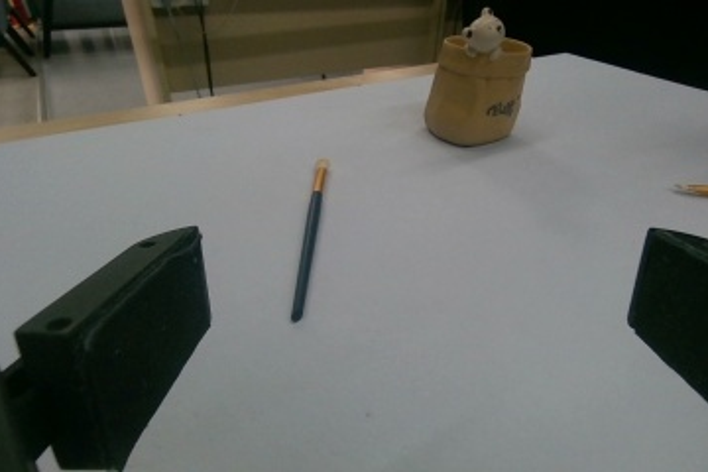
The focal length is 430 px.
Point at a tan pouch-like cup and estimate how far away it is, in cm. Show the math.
Pixel: (476, 93)
Edges: (437, 67), (521, 90)
Apparent size = sqrt((521 - 437)^2 + (90 - 67)^2) = 87 px
Real size: about 7.3 cm
Distance = focal length * real size / apparent size = 430 * 7.3 / 87 = 36.1 cm
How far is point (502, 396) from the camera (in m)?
0.176
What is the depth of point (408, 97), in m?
0.472
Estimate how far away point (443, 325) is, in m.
0.205
